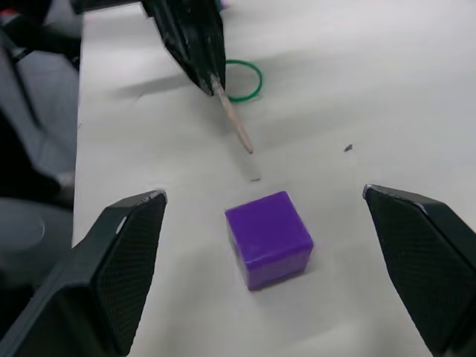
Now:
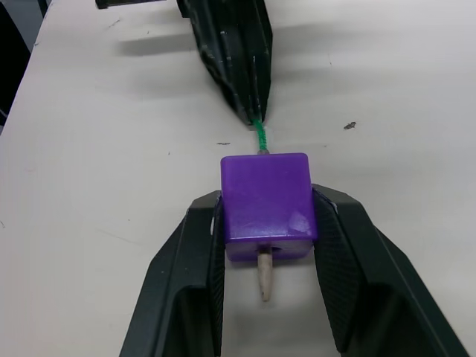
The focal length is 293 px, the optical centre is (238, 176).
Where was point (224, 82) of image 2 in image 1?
moved
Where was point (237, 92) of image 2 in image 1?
moved
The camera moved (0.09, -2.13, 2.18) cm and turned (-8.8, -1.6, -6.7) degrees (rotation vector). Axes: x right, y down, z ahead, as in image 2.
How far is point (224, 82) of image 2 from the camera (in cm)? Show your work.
Same point in image 1: it moved, so can't triangulate
Depth ≈ 11.9 cm
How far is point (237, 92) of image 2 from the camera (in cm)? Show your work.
Same point in image 1: it moved, so can't triangulate
Depth ≈ 11.8 cm
